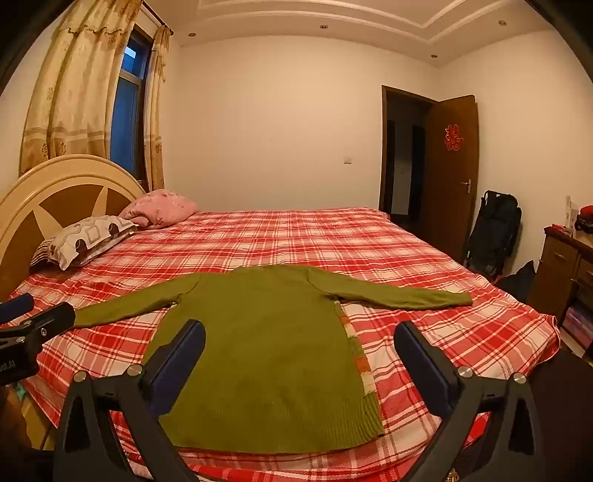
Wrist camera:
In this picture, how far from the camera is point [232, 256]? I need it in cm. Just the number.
82.2
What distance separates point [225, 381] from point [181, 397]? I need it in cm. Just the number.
8.1
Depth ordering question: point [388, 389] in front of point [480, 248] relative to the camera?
yes
